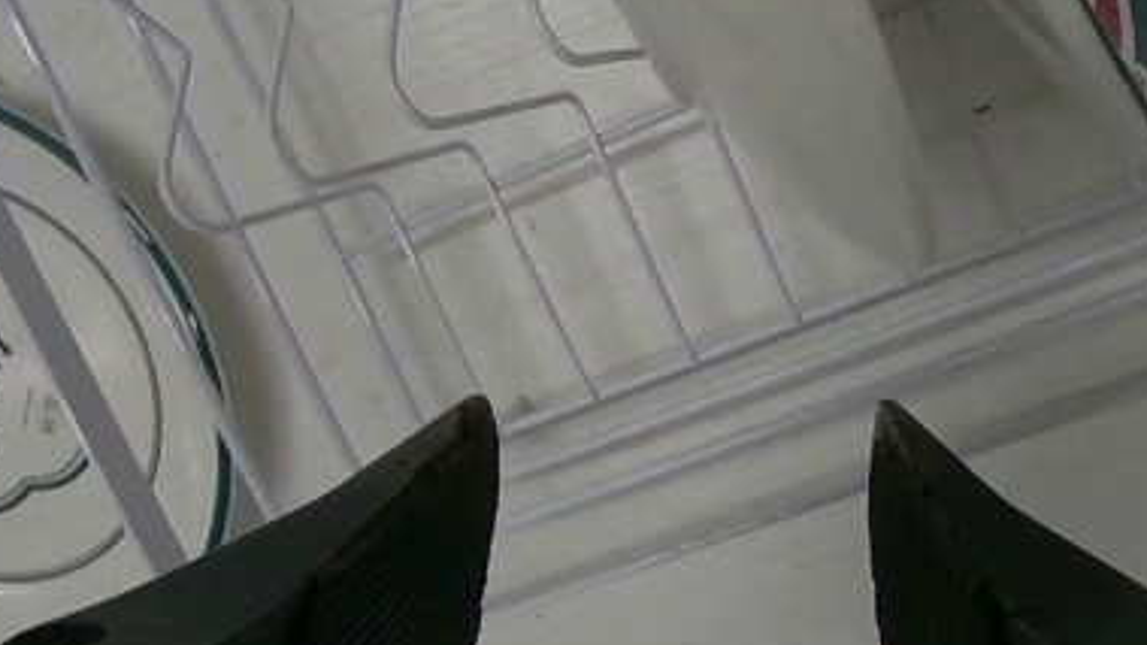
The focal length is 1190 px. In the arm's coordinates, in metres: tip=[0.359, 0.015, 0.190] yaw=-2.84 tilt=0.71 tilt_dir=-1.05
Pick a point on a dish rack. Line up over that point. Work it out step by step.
Dish rack: pixel (761, 310)
Spot straight below the gripper: (829, 232)
Error right in the picture ≈ -0.018 m
Error up in the picture ≈ -0.023 m
Picture right, in the arm's axes = (cos(yaw), sin(yaw)) = (cos(-2.84), sin(-2.84)) = (-0.955, -0.297)
Picture up, in the arm's axes = (-sin(yaw), cos(yaw)) = (0.297, -0.955)
Move = error right × picture right + error up × picture up = -0.018 × (-0.955, -0.297) + (-0.023) × (0.297, -0.955) = (0.010, 0.027) m
Goal = tip + move = (0.359, 0.015) + (0.010, 0.027) = (0.369, 0.042) m
Length of the move = √(0.010² + 0.027²) = 0.029 m
Lined up to begin with (within 0.02 m)? 0.029 ≥ 0.02, so no
